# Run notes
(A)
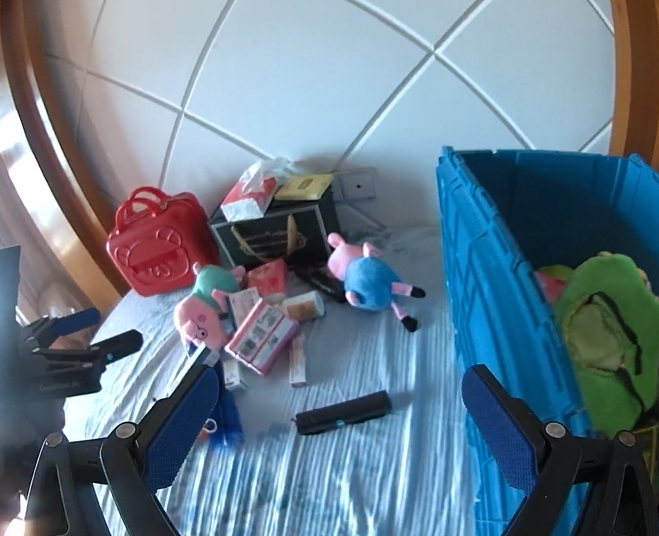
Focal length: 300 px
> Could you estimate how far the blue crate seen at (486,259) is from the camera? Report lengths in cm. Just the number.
22.6
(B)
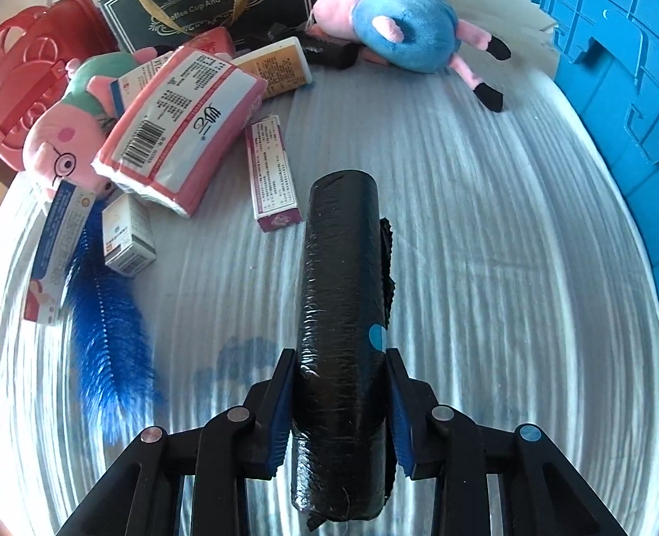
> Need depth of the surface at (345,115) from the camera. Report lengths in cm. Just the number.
23.2
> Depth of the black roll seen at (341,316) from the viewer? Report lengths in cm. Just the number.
11.0
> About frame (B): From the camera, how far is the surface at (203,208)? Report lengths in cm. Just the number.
21.3
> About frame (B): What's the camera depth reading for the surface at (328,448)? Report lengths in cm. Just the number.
8.6
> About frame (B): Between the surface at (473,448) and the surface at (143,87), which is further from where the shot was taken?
surface at (143,87)
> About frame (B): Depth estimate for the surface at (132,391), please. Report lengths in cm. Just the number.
16.2
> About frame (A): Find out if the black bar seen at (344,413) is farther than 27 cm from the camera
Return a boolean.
true
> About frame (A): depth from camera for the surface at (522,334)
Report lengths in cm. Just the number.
16.4
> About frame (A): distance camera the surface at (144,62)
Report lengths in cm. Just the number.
51.4
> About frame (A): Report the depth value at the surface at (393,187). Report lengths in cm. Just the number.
68.8
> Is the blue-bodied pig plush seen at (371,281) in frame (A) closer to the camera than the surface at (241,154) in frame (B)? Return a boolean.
false
